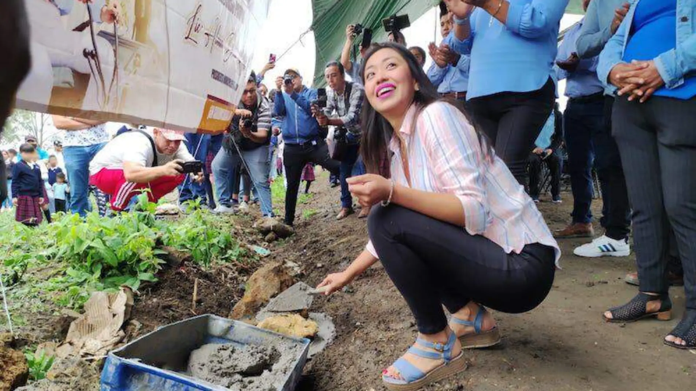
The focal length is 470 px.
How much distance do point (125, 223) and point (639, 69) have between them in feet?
10.9

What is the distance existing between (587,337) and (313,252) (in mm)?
2835

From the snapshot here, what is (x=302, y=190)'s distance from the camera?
440 inches

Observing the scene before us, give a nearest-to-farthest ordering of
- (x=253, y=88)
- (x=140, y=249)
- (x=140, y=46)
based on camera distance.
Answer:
(x=140, y=46) < (x=140, y=249) < (x=253, y=88)

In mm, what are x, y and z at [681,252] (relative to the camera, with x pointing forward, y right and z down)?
(1921, 1373, 234)

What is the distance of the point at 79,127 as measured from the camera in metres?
3.59

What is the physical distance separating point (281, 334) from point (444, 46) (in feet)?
7.61

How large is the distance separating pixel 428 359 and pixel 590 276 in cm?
160

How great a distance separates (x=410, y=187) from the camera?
1756 mm

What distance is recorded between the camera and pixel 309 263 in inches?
165

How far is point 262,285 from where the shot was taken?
305 centimetres

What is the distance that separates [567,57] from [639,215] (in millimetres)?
2041

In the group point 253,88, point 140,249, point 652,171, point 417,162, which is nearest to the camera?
point 417,162

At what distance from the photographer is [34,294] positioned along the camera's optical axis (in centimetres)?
286

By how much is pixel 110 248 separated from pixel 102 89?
215 cm

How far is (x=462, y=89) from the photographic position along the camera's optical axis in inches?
164

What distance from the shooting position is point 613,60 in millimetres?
2082

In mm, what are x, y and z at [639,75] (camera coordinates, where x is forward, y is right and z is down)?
(1904, 1186, -490)

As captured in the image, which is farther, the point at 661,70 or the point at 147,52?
the point at 661,70

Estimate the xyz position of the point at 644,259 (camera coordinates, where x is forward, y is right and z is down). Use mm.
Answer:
(2061, 1308, 283)

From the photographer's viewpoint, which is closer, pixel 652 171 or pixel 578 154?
pixel 652 171

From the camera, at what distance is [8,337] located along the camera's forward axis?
7.12ft

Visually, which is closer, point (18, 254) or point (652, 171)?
point (652, 171)
